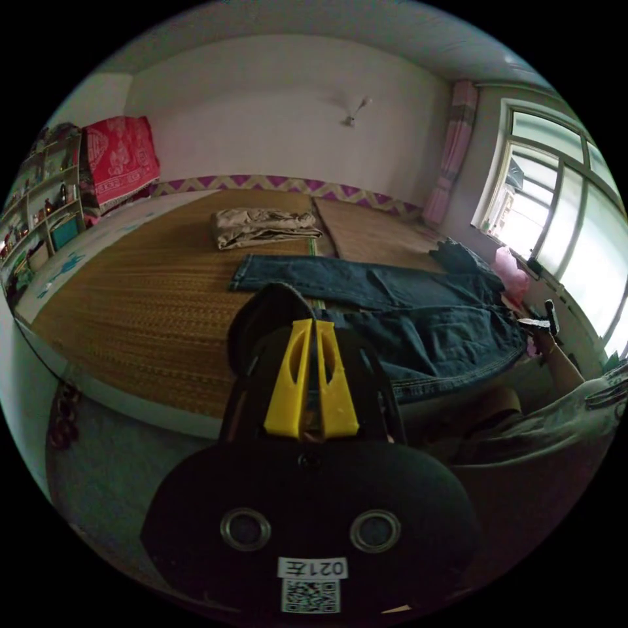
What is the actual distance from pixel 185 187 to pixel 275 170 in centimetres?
89.5

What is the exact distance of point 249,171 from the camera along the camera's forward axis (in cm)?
124.9

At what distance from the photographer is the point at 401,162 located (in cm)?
124.9

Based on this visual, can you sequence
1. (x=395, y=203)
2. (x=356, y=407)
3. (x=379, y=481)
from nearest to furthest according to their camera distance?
(x=379, y=481) < (x=356, y=407) < (x=395, y=203)

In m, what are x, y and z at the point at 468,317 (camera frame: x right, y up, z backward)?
(0.390, 0.008, -0.385)

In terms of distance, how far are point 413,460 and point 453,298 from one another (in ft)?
1.996

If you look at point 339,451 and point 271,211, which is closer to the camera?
point 339,451

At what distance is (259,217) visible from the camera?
1.919ft

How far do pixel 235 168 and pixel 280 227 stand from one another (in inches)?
55.97

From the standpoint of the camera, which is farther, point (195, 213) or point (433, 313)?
point (195, 213)

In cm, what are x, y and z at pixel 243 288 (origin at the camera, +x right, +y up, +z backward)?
(-13.8, 6.1, -32.8)

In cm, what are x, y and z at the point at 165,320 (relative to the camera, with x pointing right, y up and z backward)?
(-25.3, 0.0, -24.7)

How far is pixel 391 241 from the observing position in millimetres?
788

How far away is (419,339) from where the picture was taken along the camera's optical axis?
1.044 ft

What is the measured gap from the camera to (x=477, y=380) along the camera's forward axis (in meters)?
0.270

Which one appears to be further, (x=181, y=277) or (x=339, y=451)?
(x=181, y=277)

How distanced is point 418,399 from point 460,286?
0.542m

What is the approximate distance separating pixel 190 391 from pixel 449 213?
6.724 ft

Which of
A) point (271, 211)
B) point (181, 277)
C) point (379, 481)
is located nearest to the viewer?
point (379, 481)

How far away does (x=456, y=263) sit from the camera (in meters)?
0.636

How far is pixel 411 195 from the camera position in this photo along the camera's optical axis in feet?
4.847

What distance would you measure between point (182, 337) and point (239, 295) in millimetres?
127

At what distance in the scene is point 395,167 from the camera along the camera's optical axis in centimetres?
129.1
